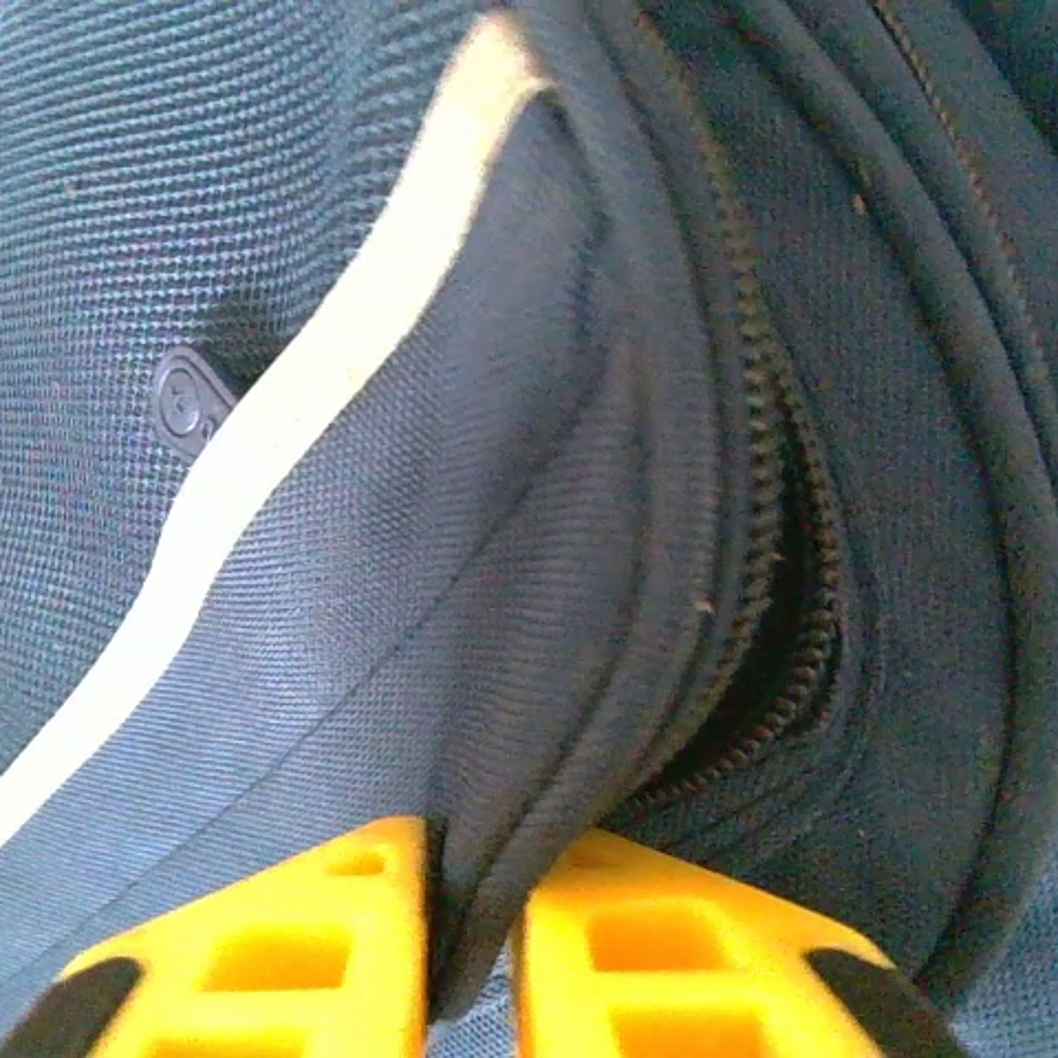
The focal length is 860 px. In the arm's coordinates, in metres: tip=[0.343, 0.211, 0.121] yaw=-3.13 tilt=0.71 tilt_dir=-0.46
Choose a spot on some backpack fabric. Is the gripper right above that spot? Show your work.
Backpack fabric: pixel (508, 884)
Where the gripper would land: (489, 842)
Gap right in the image ≈ 0.011 m
Gap up in the image ≈ 0.005 m (as if seen from straight overhead; perspective puts the point's pixel below the landing spot)
Image right, in the arm's axes = (cos(yaw), sin(yaw)) = (cos(-3.13), sin(-3.13)) = (-1.000, -0.012)
Image up, in the arm's axes = (-sin(yaw), cos(yaw)) = (0.012, -1.000)
Move = gap right × image right + gap up × image up = 0.011 × (-1.000, -0.012) + 0.005 × (0.012, -1.000) = (-0.011, -0.005) m
Goal = tip + move = (0.343, 0.211) + (-0.011, -0.005) = (0.332, 0.206) m
Distance to move = √((-0.011)² + (-0.005)²) = 0.012 m
Lined up (within 0.02 m)? 0.012 < 0.02, so yes
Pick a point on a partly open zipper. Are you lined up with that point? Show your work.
Partly open zipper: pixel (783, 640)
Where the gripper would land: (489, 842)
Gap right in the image ≈ 0.026 m
Gap up in the image ≈ 0.024 m
Image right, in the arm's axes = (cos(yaw), sin(yaw)) = (cos(-3.13), sin(-3.13)) = (-1.000, -0.012)
Image up, in the arm's axes = (-sin(yaw), cos(yaw)) = (0.012, -1.000)
Move = gap right × image right + gap up × image up = 0.026 × (-1.000, -0.012) + 0.024 × (0.012, -1.000) = (-0.026, -0.024) m
Goal = tip + move = (0.343, 0.211) + (-0.026, -0.024) = (0.317, 0.187) m
Distance to move = √((-0.026)² + (-0.024)²) = 0.035 m
Lined up (within 0.02 m)? 0.035 ≥ 0.02, so no
